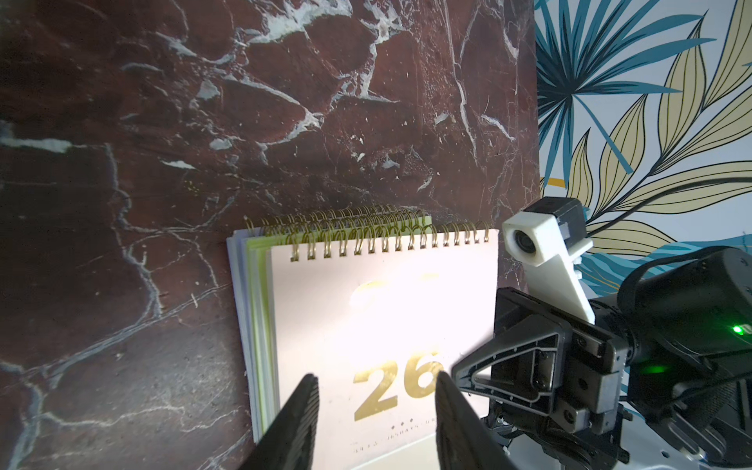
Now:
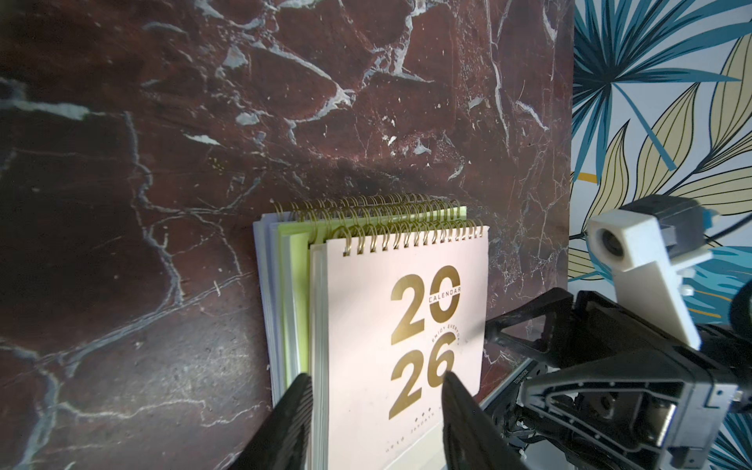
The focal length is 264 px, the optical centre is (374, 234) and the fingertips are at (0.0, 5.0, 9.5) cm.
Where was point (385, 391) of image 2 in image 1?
[347, 392]
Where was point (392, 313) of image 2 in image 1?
[352, 315]
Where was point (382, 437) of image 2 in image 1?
[348, 437]
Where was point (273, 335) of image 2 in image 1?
[248, 342]
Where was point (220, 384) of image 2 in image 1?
[198, 390]
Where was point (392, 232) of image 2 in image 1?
[353, 241]
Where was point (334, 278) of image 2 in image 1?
[283, 283]
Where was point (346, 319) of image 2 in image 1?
[301, 320]
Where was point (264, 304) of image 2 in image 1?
[238, 313]
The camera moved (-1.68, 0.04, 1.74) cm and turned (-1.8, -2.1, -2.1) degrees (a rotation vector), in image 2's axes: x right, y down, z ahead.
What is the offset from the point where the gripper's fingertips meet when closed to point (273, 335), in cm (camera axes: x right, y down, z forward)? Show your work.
In image 1: (248, 342)
Lens distortion: small
Corrected for the turn = (248, 342) rotated by (1.8, 2.1, 2.1) degrees = (257, 326)
Shift in x = 257 - 273 = -16 px
Pixels from centre = 257 - 374 = -117 px
Depth = (focal length * move right - pixels from centre * move ahead) / shift = (264 * (-1.68) - (-117) * 1.74) / (-16) = (-443.52 - (-203.58)) / (-16) = -239.94 / (-16) = 15.0 cm
Right of the camera ~ -5.8 cm
Down from the camera ~ 5.4 cm
From the fingertips = (right, down, depth) - fingertips = (-5.8, 5.4, 15.0) - (0.0, 5.0, 9.5) = (-5.8, 0.4, 5.5) cm
Would the fingertips close on that exact spot? no
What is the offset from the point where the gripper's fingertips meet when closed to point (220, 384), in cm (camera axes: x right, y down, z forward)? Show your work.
In image 1: (198, 390)
Lens distortion: small
Corrected for the turn = (198, 390) rotated by (1.8, 2.1, 2.1) degrees = (209, 369)
Shift in y = 369 - 384 = -15 px
Pixels from centre = 369 - 234 = 135 px
Depth = (focal length * move down - pixels from centre * move ahead) / shift = (264 * 0.04 - 135 * 1.74) / (-15) = (10.56 - 234.9) / (-15) = -224.34 / (-15) = 15.0 cm
Right of the camera ~ -8.9 cm
Down from the camera ~ 8.1 cm
From the fingertips = (right, down, depth) - fingertips = (-8.9, 8.1, 15.0) - (0.0, 5.0, 9.5) = (-8.9, 3.1, 5.5) cm
Would the fingertips close on that exact spot? no
